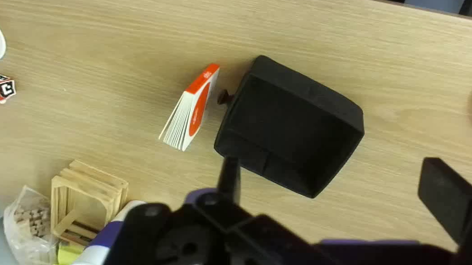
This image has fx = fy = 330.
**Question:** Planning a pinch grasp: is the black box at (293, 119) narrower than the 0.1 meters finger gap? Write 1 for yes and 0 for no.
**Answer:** 0

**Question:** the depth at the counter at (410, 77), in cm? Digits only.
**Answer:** 43.2

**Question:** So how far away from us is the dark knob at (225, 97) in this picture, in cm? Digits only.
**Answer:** 45.2

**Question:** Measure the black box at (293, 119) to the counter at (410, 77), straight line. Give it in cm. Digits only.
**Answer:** 16.7

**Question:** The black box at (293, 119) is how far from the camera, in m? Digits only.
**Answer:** 0.485

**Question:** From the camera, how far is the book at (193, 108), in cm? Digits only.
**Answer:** 42.4

